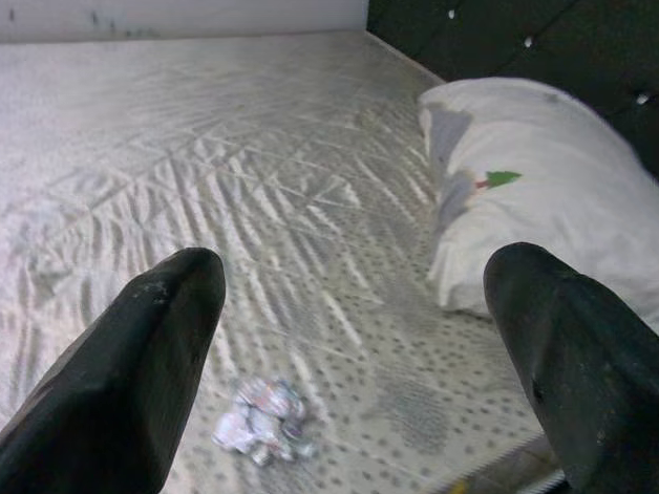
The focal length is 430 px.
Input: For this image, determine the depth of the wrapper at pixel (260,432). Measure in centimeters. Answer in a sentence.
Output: Relative to the camera, the wrapper at pixel (260,432) sits at a depth of 40.0 cm.
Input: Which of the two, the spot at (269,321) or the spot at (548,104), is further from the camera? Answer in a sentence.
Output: Of the spot at (269,321) and the spot at (548,104), the one with the larger depth is the spot at (548,104).
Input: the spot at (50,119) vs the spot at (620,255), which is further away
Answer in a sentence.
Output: Of the pair the spot at (50,119) and the spot at (620,255), the one farther out is the spot at (50,119).
